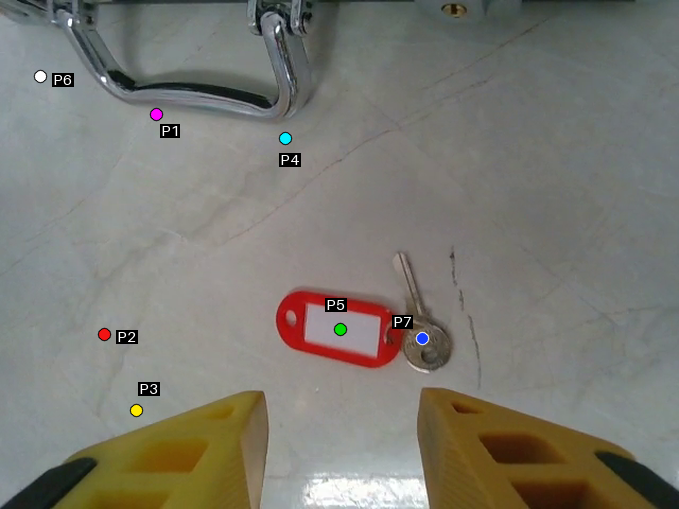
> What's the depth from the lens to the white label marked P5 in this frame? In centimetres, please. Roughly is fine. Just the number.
15
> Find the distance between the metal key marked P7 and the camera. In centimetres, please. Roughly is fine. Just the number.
14
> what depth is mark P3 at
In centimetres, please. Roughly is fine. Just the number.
20
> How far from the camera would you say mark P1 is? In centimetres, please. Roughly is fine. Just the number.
18
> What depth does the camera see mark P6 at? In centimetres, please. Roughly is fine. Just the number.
21
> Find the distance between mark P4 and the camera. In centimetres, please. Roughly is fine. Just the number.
15
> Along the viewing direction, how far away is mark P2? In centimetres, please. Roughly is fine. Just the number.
21
